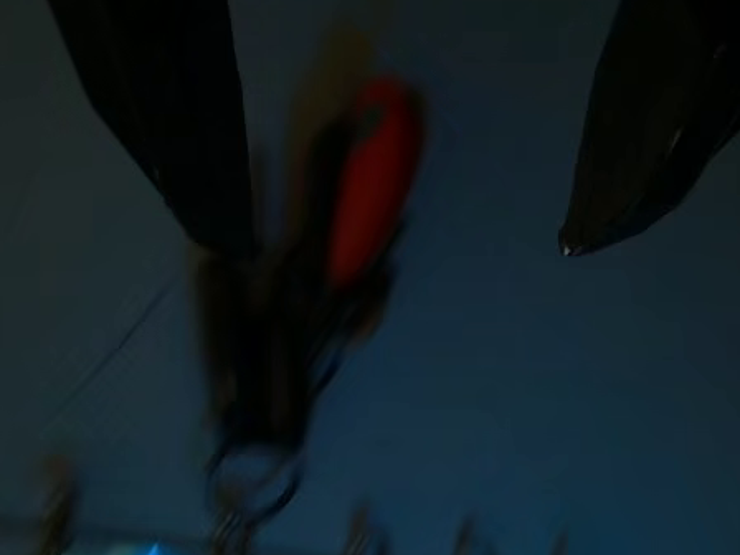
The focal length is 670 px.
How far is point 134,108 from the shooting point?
0.237ft

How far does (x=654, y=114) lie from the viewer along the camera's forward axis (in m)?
0.079

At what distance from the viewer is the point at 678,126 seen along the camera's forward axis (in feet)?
0.251

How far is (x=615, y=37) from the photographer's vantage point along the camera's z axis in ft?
0.300

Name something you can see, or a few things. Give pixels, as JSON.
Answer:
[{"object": "red fob", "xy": [370, 177]}]
